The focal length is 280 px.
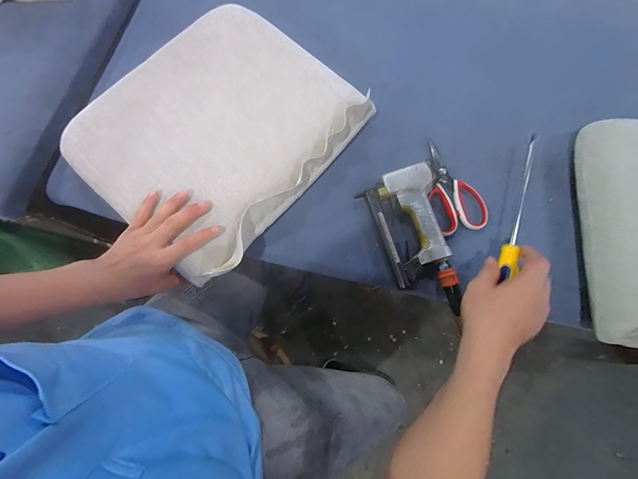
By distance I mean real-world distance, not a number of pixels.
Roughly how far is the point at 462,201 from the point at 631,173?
24.1 cm

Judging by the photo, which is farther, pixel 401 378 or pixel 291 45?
pixel 401 378

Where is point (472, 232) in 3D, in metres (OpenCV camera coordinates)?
(0.268, -0.013, 0.485)

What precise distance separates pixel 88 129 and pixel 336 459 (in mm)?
683

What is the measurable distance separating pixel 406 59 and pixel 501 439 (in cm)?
130.7

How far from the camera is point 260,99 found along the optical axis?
0.486 metres

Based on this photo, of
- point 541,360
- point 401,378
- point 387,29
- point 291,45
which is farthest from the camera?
point 541,360

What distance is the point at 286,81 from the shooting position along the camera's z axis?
1.615 feet

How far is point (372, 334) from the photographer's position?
1.115 metres

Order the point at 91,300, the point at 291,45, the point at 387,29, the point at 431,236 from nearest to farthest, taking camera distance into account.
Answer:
the point at 91,300 < the point at 431,236 < the point at 291,45 < the point at 387,29

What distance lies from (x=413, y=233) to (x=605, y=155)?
1.088 feet

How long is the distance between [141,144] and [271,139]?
8.35 inches

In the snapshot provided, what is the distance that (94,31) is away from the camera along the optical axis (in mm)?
569

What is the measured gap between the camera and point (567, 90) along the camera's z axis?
0.561 metres

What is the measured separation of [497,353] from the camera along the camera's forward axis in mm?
313

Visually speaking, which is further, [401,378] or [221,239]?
[401,378]

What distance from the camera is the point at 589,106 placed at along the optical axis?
1.797 feet

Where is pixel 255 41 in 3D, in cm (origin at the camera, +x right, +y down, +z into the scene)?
(-11.6, -36.2, 50.8)

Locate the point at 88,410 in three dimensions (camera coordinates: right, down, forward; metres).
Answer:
(-0.176, 0.131, 0.212)

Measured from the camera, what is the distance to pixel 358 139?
0.532 meters

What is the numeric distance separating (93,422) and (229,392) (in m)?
0.182

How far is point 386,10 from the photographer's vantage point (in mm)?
593
